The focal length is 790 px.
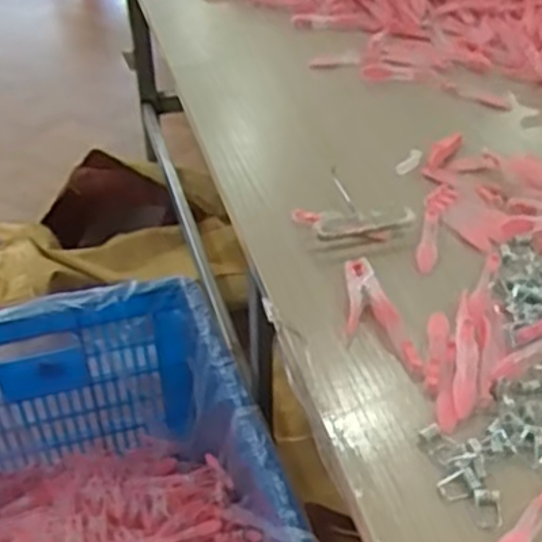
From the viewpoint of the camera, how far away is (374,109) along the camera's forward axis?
898 millimetres

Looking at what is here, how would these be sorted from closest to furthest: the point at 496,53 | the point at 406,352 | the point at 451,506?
the point at 451,506 < the point at 406,352 < the point at 496,53

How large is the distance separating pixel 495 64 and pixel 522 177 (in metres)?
0.236

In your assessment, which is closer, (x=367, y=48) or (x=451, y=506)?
(x=451, y=506)

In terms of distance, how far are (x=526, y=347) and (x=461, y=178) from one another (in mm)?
233

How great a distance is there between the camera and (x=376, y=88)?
2.894 feet

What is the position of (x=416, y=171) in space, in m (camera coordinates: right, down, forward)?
(0.130, -0.086, 0.731)

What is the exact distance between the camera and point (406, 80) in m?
0.875

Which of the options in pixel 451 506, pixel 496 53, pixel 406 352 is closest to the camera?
pixel 451 506

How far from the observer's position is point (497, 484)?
441mm

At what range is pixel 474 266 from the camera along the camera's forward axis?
608mm

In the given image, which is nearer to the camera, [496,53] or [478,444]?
[478,444]

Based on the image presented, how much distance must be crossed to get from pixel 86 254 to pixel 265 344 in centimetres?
71.9

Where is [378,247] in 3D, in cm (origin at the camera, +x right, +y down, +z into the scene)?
(8.5, -1.7, 64.0)

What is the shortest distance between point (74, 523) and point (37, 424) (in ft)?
0.968

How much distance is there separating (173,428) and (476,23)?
75.2 centimetres

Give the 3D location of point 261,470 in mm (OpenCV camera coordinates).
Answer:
(-11, 230, 894)

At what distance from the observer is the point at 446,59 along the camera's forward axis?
0.902 meters

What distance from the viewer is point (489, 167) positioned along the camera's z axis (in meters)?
0.718

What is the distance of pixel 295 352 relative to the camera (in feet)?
1.766

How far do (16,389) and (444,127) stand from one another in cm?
73.4

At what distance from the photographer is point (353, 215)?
2.098 ft

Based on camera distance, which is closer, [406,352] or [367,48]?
[406,352]
